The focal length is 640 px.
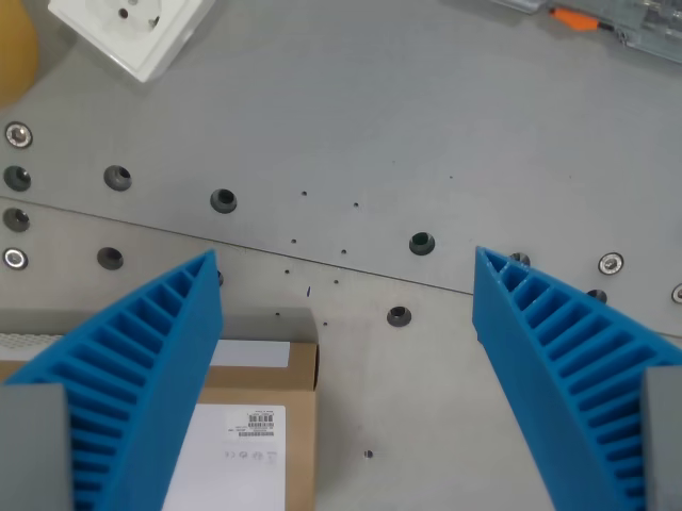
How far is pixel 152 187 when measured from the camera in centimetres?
43.4

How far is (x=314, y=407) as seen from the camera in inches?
17.22

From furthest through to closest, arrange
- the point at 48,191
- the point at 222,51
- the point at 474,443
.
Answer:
the point at 474,443 > the point at 48,191 > the point at 222,51

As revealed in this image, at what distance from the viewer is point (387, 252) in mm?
455

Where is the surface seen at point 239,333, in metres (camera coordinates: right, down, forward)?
(-0.079, 0.054, 0.483)

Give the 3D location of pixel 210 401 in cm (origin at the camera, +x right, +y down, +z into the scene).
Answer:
(-9.0, 9.4, 43.3)

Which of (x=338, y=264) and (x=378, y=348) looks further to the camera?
(x=378, y=348)

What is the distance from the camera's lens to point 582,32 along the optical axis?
1.286 ft

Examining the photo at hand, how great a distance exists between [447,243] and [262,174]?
136mm

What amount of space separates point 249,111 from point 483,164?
156 millimetres

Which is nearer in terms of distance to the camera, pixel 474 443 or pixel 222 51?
pixel 222 51

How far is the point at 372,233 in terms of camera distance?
17.67 inches

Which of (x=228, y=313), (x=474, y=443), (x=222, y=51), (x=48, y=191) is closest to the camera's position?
(x=222, y=51)

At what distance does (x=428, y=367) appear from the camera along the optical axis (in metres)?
0.497

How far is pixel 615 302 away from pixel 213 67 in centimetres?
32.5

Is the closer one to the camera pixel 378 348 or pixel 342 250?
pixel 342 250

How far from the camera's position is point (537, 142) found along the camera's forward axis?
42.1cm

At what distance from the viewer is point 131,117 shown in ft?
1.358

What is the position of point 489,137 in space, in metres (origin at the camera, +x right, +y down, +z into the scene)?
(0.094, -0.081, 0.419)

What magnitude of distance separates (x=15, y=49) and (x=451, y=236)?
29.2 cm

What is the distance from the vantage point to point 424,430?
1.715 ft

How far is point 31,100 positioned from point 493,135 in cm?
29.5

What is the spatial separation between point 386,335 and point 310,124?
0.554 ft
